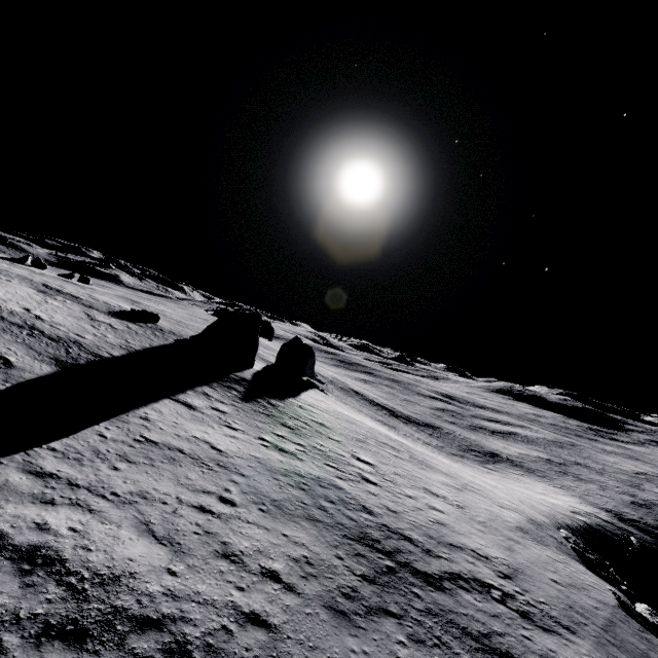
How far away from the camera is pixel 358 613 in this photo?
9.07 metres

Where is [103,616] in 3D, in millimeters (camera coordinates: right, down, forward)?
(-4611, 5872, 6723)

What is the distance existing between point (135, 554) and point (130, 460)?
4.75 metres

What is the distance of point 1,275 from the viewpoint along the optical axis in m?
32.2

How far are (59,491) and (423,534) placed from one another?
44.9 ft

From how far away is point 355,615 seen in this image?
897cm

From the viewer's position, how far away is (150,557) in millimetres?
8508

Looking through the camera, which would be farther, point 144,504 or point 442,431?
point 442,431

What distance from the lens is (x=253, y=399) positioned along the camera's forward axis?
26000mm

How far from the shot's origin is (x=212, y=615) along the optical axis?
7566 millimetres

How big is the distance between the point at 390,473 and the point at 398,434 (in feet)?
118

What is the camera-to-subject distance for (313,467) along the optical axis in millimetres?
17172

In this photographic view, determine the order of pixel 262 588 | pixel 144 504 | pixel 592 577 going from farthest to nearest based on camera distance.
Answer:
pixel 592 577
pixel 144 504
pixel 262 588

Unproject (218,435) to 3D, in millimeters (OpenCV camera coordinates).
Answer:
(-5737, 5524, 17078)

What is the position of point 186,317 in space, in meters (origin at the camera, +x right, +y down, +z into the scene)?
(-27.48, -2.28, 63.50)

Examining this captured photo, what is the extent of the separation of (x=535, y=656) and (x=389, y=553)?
4.81m

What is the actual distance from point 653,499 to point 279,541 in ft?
292

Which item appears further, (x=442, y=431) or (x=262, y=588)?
(x=442, y=431)

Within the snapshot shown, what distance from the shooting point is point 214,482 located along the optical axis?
12766 mm

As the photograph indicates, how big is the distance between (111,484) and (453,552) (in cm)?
1347

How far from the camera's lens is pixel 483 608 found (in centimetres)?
1110

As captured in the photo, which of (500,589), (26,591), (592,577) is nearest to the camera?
(26,591)
